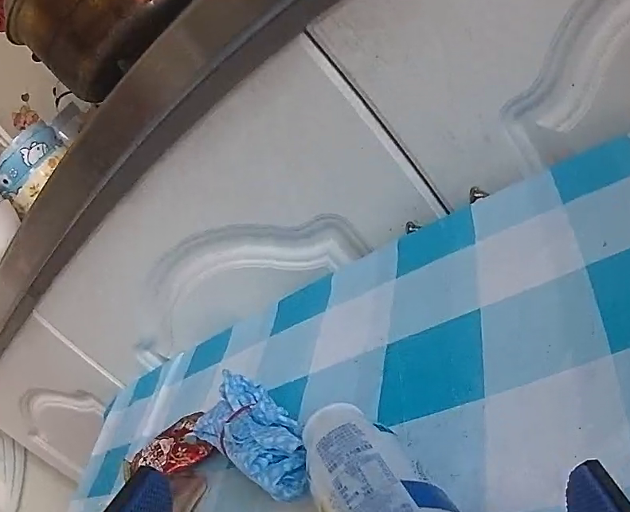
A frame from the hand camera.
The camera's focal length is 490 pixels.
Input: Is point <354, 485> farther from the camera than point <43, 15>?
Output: no
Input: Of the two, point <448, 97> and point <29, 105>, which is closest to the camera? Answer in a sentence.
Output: For point <448, 97> versus point <29, 105>, closer to the camera is point <448, 97>.
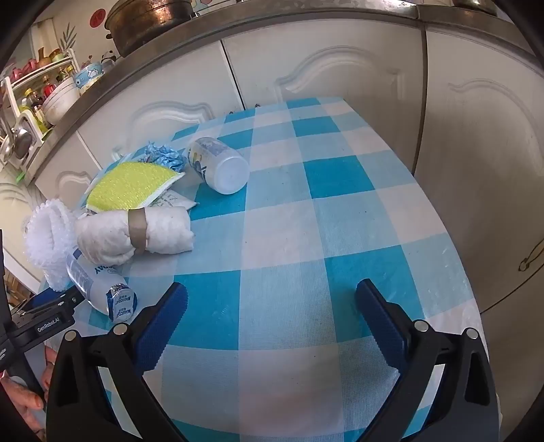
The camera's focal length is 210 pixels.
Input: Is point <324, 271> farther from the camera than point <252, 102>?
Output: no
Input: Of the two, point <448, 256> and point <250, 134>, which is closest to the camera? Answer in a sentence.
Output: For point <448, 256> versus point <250, 134>, closer to the camera is point <448, 256>.
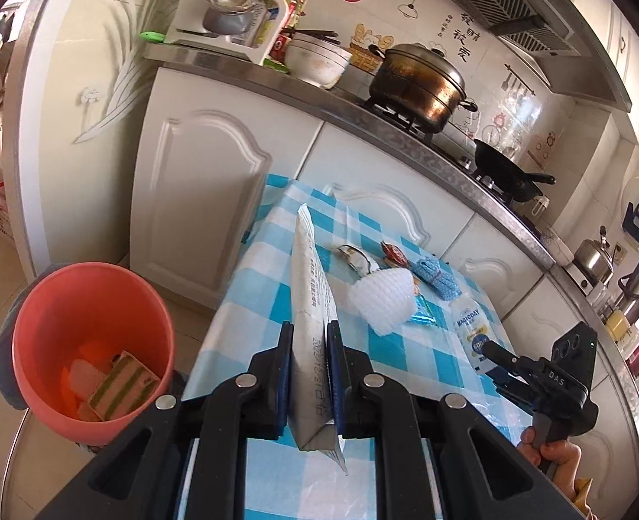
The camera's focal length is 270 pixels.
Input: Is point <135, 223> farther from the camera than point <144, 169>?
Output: yes
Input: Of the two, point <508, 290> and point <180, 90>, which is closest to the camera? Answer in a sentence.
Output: For point <508, 290> versus point <180, 90>, closer to the camera is point <180, 90>.
